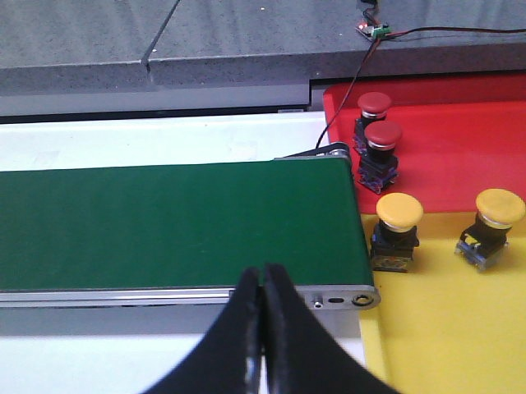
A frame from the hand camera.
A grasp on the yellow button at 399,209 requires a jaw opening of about 36 mm.
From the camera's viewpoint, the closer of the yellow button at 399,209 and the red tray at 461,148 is the yellow button.
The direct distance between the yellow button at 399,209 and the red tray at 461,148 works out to 220 mm.
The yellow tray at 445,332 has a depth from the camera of 338 mm.
